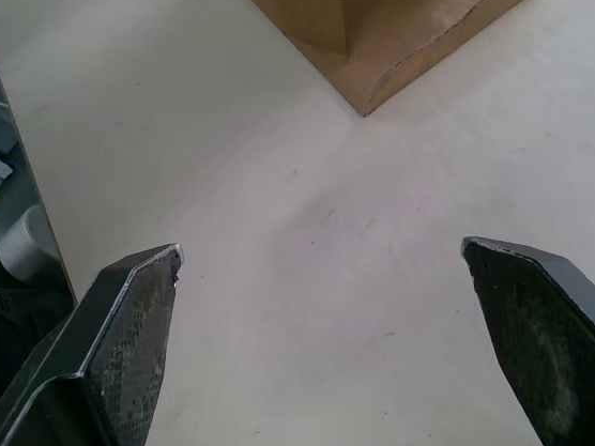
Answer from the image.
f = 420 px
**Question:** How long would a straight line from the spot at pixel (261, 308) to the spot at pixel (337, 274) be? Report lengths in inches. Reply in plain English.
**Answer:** I'd say 1.3 inches.

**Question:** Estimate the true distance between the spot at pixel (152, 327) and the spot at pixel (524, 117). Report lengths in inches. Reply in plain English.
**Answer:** I get 6.0 inches.

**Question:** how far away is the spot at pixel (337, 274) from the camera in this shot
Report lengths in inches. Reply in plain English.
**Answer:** I'd estimate 6.2 inches.

